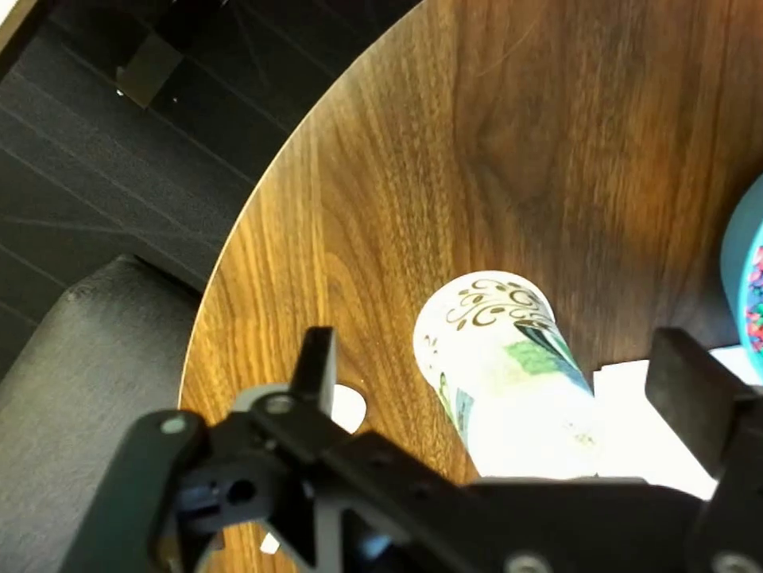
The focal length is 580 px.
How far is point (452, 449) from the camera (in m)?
0.391
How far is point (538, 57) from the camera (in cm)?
30.8
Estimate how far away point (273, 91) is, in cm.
127.6
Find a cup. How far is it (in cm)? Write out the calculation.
Location: (497, 367)
Opposite edges: (448, 413), (571, 354)
Span in the image = √((571 - 448)² + (413 - 354)²) = 136 px
Actual span ≈ 6.6 cm
Distance = focal length · actual span / span in the image = 580 · 6.6 / 136 = 28.1 cm
